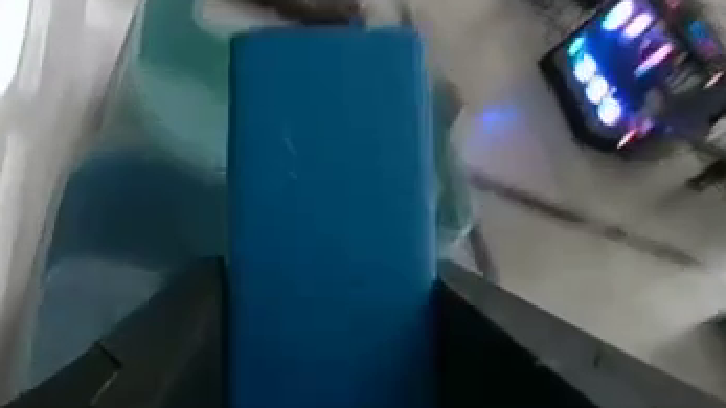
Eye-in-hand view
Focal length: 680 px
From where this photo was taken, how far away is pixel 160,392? Approximately 2.5in.
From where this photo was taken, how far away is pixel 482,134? Approximately 98.9in.
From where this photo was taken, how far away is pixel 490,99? Approximately 107.5in.
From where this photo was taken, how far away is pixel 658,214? Approximately 121.3in.
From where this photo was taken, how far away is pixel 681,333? Approximately 101.4in.
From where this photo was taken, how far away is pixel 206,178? Approximately 9.0in.
